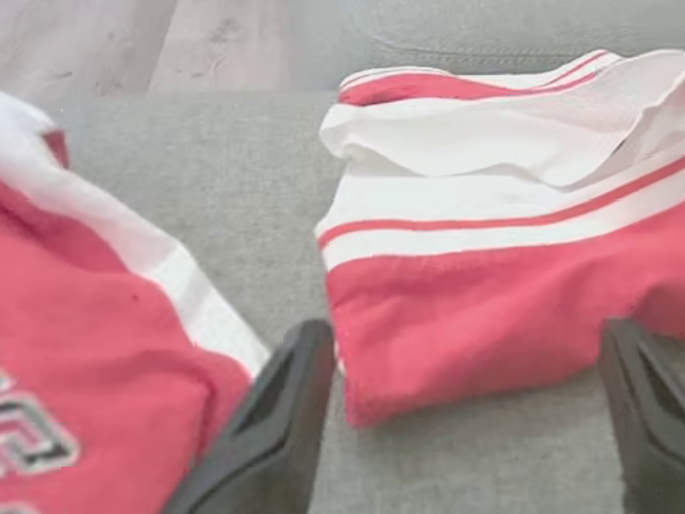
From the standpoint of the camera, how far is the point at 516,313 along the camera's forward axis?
0.515 feet

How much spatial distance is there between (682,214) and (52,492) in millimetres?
171

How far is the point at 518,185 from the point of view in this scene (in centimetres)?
19.8

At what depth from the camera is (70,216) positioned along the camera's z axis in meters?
0.195

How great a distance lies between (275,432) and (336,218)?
0.109m

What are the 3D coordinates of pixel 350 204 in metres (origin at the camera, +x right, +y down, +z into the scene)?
(0.003, -0.014, 0.192)

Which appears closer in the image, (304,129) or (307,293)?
(307,293)

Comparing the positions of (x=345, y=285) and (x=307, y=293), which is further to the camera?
(x=307, y=293)

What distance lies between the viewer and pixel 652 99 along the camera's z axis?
0.199 metres

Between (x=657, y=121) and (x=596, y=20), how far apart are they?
1.233 feet

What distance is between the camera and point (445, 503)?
145 millimetres

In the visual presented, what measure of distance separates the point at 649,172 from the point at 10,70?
1.305m

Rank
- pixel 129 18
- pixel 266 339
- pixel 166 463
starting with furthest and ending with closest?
pixel 129 18 > pixel 266 339 > pixel 166 463

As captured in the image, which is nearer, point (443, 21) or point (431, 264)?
point (431, 264)

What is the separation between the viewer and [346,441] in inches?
6.26

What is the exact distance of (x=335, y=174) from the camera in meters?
0.258

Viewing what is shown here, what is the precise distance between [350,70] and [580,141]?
35.9cm

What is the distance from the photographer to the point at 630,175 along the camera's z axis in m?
0.197

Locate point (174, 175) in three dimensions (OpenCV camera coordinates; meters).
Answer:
(-0.060, -0.029, 0.263)

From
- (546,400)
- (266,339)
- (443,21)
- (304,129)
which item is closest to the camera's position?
(546,400)

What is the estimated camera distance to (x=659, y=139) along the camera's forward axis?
0.201 meters

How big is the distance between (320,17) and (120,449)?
22.60 inches

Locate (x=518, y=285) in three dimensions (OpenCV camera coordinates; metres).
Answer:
(0.044, 0.007, 0.167)
